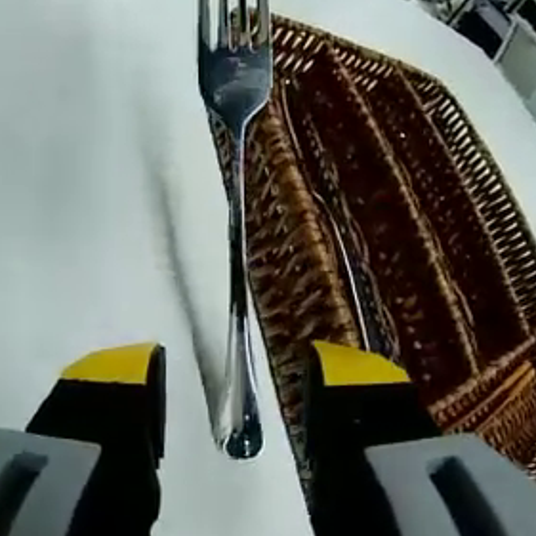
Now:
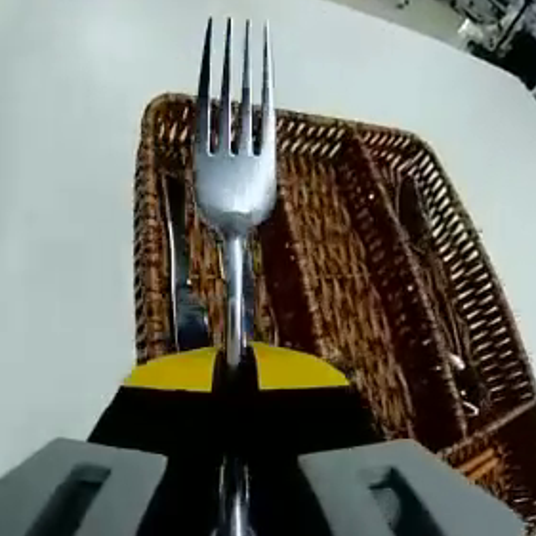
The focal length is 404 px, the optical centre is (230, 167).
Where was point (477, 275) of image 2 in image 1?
[500, 205]
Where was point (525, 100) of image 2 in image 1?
[490, 70]
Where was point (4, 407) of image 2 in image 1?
hidden
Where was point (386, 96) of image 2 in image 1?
[388, 47]
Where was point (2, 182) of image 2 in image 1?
[52, 85]
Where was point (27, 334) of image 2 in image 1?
[116, 262]
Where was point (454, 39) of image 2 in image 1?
hidden
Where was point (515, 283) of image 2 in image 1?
hidden
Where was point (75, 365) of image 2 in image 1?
[180, 294]
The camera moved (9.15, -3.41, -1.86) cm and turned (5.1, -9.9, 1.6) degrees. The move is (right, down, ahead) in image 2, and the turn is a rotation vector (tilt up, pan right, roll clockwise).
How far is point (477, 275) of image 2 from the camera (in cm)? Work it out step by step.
In image 1: (500, 205)
Lens distortion: too large to triangulate
Depth ≈ 26.4 cm
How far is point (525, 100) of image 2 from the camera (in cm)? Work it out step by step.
In image 1: (490, 70)
Lens distortion: too large to triangulate
Depth ≈ 73.6 cm
